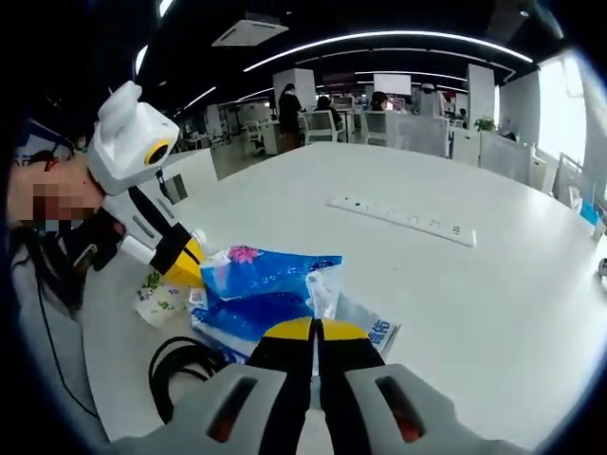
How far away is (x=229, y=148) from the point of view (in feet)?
15.454

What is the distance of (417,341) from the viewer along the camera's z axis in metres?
0.157

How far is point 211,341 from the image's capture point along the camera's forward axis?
0.148 m

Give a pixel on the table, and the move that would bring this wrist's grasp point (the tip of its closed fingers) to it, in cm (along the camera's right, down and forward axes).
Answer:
(398, 216), offset (14.8, -8.1, 21.3)

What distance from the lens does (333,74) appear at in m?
2.669

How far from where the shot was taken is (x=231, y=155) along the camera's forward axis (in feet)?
14.542

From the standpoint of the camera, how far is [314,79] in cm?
462.7

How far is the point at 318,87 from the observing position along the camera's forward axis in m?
4.760

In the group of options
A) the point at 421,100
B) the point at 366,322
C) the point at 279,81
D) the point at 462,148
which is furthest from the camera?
the point at 279,81

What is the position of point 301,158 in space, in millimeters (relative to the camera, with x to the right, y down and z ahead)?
(-40, -279, 739)

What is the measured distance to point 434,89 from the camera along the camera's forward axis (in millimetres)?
1565

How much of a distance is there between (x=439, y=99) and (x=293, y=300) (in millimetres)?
2619

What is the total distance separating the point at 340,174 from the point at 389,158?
253mm

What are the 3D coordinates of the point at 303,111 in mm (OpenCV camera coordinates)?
(-119, -1883, 2753)

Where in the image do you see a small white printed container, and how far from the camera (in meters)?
[161,301], 0.174 meters

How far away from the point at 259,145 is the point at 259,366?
15.710ft

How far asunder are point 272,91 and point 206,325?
254.34 inches

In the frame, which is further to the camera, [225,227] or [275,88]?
[275,88]

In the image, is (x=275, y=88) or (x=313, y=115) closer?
(x=313, y=115)

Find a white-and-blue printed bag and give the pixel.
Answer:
(365, 327)
